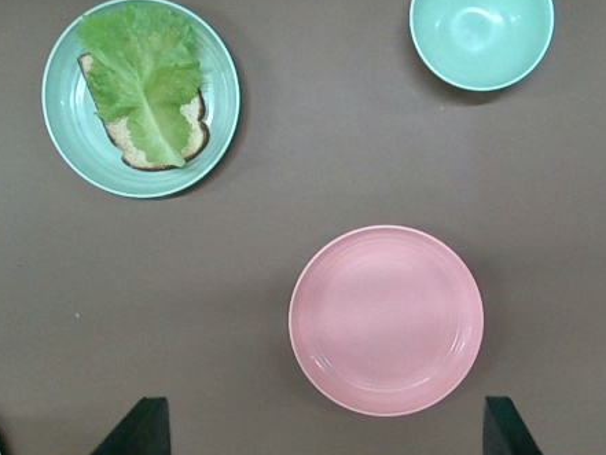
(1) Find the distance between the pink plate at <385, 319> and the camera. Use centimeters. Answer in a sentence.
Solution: Looking through the camera, the pink plate at <385, 319> is about 55.9 centimeters away.
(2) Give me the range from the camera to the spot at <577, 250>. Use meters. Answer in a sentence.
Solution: The camera sees the spot at <577, 250> at a depth of 0.531 meters.
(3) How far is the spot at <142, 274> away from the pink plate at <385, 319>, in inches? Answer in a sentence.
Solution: From the spot at <142, 274> to the pink plate at <385, 319> it is 10.4 inches.
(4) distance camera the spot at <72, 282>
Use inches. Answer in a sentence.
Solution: The spot at <72, 282> appears at a camera distance of 23.7 inches.
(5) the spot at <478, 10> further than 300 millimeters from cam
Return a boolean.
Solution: True
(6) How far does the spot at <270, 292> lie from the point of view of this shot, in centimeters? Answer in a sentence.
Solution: Relative to the camera, the spot at <270, 292> sits at a depth of 57.7 centimeters.
